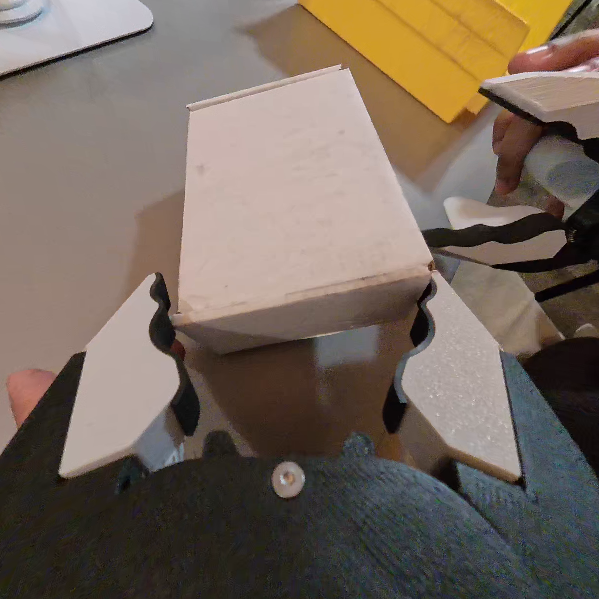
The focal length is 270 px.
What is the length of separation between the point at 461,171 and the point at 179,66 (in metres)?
0.318

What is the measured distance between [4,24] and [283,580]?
0.395 metres

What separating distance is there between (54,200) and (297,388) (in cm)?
20.3

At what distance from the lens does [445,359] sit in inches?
3.21

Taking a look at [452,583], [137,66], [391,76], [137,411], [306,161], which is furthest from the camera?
[391,76]

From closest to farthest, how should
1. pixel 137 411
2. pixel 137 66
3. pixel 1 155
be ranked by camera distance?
pixel 137 411, pixel 1 155, pixel 137 66

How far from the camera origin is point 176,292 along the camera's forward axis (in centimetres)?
17.5

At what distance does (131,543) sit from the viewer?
0.043m

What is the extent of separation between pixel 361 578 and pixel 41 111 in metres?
0.314

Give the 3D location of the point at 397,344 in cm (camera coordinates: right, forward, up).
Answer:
(7.3, 20.7, -3.3)

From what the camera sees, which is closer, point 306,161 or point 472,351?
point 472,351

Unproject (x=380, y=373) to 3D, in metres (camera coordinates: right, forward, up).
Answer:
(0.057, 0.194, -0.052)

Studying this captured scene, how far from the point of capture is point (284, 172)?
13.1 centimetres

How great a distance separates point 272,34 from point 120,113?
0.225 m

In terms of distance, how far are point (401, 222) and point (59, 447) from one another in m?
0.124

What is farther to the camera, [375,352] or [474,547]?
[375,352]

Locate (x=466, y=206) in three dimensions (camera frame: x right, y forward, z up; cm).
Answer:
(11.4, 18.7, 6.3)

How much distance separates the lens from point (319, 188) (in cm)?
12.4

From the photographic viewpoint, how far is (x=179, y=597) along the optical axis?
38 millimetres

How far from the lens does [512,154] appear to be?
0.181 m

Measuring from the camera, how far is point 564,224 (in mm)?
162

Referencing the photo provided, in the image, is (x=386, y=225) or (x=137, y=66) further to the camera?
(x=137, y=66)

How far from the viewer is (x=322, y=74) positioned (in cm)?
16.4
